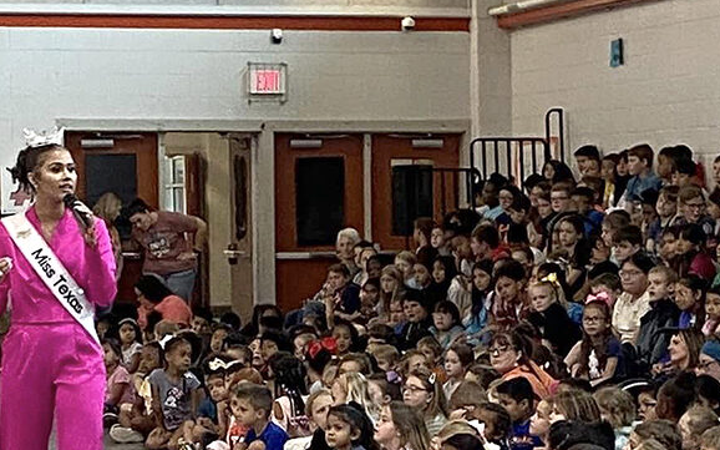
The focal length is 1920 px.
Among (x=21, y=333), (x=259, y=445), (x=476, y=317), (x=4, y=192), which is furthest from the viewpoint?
(x=4, y=192)

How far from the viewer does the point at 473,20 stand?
61.3 ft

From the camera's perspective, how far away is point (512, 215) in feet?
50.4

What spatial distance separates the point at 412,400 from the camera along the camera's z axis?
32.6 feet

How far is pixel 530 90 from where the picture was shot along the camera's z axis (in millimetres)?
18248

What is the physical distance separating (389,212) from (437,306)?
5218 mm

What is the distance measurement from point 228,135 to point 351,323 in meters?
4.66

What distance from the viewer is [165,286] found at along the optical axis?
54.3ft

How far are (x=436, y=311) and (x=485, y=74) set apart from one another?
5472mm

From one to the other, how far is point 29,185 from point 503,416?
8.64 ft

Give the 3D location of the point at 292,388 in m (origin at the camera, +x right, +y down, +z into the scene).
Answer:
(-0.41, 0.98, 11.56)

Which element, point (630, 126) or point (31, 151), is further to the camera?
point (630, 126)

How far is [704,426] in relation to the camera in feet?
25.3

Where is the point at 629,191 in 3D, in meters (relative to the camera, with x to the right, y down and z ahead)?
(2.11, -0.26, 15.01)

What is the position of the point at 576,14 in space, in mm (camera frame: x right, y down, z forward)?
(1920, -1870, 17048)

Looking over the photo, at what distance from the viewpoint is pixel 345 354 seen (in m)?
11.3

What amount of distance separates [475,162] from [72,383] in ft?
38.2

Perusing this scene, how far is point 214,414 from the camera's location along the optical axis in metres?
11.7

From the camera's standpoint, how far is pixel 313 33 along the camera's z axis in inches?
726

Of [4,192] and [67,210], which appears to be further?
[4,192]

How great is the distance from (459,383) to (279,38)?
812 cm

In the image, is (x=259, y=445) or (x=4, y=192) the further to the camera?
(x=4, y=192)

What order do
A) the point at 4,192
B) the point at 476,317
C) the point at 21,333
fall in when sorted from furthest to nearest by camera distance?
the point at 4,192 → the point at 476,317 → the point at 21,333
